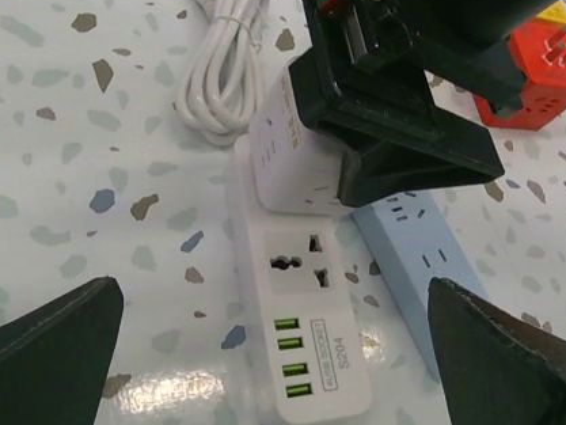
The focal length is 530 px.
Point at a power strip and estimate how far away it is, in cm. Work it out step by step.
Location: (307, 319)
Endpoints: (240, 285), (341, 269)
Apparent span = sqrt((341 - 240)**2 + (285 - 269)**2) = 102 px
Physical span ~ 5.3 cm
Depth = focal length * physical span / apparent span = 530 * 5.3 / 102 = 27.5 cm
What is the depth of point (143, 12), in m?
0.369
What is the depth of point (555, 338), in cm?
9.8
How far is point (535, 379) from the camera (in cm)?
8.2
